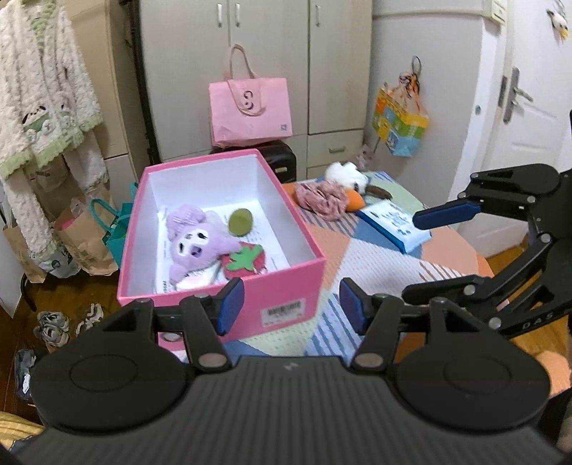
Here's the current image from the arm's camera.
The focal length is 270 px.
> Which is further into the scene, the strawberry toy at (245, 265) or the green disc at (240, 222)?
The green disc.
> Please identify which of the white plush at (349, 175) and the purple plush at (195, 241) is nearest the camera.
The purple plush.
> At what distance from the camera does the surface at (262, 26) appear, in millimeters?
890 mm.
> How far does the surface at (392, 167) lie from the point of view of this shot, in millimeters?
1240 mm.
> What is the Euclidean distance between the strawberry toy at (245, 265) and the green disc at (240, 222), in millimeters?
104 mm.
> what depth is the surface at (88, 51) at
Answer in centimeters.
72.4 cm.
